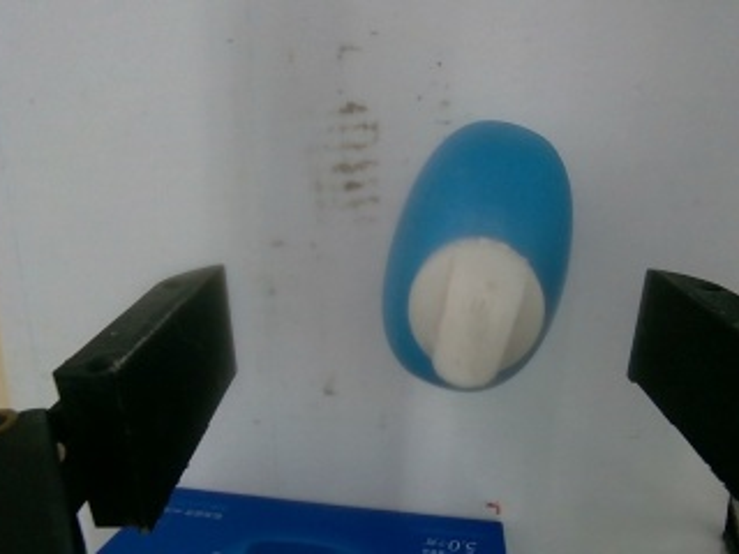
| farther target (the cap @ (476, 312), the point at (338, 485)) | point at (338, 485) |
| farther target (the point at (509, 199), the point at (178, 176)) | point at (178, 176) |
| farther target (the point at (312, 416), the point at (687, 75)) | point at (312, 416) |
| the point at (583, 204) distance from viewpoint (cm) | 29 |
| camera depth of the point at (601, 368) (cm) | 30 |
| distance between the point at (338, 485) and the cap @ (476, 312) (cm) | 27 |
